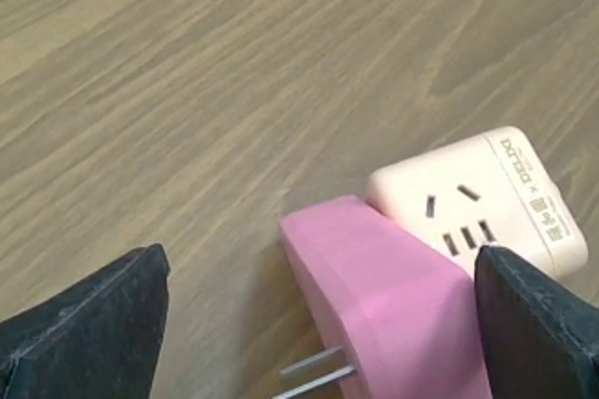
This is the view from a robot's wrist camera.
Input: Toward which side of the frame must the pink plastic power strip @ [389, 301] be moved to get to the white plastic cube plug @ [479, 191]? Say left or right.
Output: right
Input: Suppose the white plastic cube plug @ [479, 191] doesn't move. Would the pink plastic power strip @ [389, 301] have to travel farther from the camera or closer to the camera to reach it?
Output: farther
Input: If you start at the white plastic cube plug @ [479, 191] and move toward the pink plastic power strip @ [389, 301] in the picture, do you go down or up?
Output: down
